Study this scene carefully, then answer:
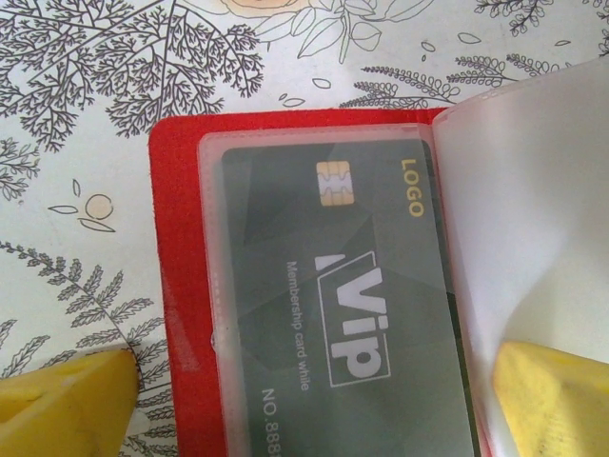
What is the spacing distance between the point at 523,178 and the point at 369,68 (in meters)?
0.054

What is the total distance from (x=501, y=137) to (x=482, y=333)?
1.94 inches

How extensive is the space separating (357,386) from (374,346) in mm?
10

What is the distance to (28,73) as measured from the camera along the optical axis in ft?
0.348

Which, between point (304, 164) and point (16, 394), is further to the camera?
point (304, 164)

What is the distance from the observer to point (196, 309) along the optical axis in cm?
9.6

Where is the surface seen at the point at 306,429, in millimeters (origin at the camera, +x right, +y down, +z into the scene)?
(0, 48, 88)

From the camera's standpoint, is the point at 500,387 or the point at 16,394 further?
the point at 500,387

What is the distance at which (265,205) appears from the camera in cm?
9.7

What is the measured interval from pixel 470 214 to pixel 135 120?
0.095 m

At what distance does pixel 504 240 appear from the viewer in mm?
90

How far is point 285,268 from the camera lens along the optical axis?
95mm

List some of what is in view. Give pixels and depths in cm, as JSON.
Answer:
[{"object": "card holder", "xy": [181, 286], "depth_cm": 9.7}]

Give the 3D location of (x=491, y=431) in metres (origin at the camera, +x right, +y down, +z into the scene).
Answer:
(0.046, 0.051, 0.092)

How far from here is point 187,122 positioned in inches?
4.11

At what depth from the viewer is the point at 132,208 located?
0.102 metres

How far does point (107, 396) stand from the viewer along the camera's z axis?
0.082 meters
